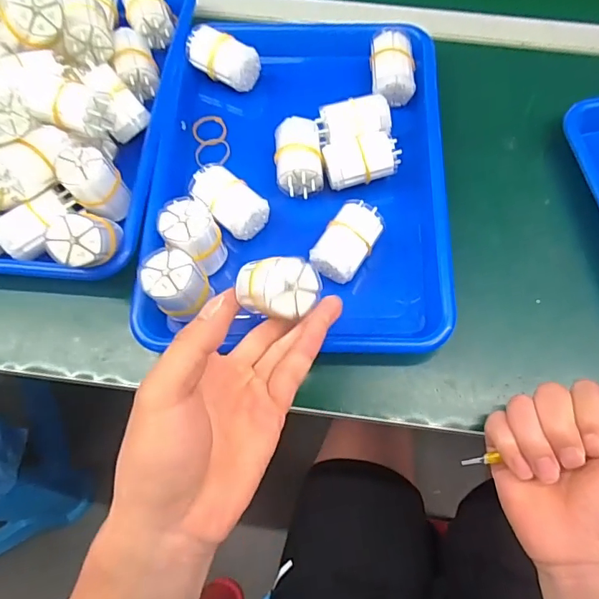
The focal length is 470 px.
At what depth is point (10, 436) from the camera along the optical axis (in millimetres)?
804

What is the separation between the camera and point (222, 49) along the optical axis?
1.487 ft

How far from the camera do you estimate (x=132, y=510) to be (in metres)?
0.233

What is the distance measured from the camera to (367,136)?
41.1cm

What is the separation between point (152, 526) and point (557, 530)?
233 mm

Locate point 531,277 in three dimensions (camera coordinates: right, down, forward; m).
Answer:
(0.199, -0.019, 0.386)

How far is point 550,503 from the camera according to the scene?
28.0 centimetres

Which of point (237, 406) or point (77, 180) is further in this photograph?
point (77, 180)

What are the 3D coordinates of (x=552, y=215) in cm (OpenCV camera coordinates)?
(22.7, -7.5, 40.1)

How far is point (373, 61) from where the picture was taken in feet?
1.444

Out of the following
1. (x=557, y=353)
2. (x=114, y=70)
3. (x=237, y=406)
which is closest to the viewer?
(x=237, y=406)

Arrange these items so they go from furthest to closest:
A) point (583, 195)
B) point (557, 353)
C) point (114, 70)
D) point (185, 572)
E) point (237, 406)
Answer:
point (114, 70) → point (583, 195) → point (557, 353) → point (237, 406) → point (185, 572)

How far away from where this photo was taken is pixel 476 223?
411 mm

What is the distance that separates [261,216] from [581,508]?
1.022 ft

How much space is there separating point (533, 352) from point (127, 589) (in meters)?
0.315

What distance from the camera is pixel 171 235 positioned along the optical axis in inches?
14.16

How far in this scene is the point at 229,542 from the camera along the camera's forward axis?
103.2 cm

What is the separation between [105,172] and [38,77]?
106 mm

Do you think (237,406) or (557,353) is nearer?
(237,406)

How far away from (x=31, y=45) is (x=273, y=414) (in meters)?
0.372

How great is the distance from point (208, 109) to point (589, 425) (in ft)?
1.410

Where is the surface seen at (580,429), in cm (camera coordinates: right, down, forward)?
(17.7, 8.2, 27.9)

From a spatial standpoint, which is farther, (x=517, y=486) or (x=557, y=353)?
(x=557, y=353)
